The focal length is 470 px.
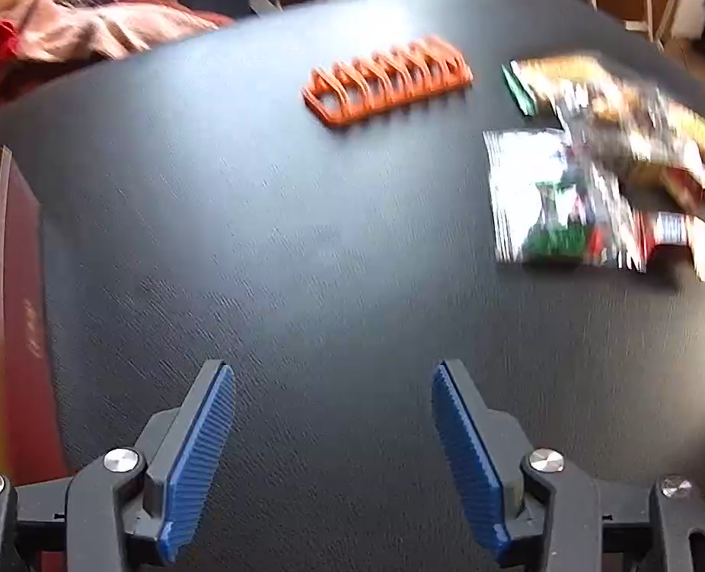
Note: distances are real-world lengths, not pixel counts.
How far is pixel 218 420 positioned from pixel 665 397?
0.716 feet

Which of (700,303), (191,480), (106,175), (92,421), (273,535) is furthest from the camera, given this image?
(106,175)

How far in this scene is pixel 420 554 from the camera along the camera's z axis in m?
0.169

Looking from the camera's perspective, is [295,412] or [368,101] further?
[368,101]

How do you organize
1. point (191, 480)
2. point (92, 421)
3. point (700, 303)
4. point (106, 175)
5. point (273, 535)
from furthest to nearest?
point (106, 175)
point (700, 303)
point (92, 421)
point (273, 535)
point (191, 480)

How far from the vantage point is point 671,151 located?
258mm

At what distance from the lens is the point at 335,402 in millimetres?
209

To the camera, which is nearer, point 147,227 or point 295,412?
point 295,412

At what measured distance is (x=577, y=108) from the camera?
0.278 metres

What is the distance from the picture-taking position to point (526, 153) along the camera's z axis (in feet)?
0.973

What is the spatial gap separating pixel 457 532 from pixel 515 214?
0.178 m

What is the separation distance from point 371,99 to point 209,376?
0.277 m

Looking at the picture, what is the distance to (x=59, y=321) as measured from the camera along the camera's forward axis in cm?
23.0

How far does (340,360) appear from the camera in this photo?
0.725 feet

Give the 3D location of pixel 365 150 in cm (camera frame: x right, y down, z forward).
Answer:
(0.9, -9.1, 30.8)

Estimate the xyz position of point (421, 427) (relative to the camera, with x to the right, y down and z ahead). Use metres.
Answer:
(0.031, 0.063, 0.202)

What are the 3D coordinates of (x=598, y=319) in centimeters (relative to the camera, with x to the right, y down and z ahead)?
(13.4, 2.0, 23.0)

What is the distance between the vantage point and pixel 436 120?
12.91 inches

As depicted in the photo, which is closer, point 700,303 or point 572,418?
point 572,418

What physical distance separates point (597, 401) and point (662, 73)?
1.386ft

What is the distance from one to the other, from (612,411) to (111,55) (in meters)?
0.596

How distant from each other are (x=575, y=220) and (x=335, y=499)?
19.4 cm

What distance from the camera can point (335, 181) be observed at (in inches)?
11.44
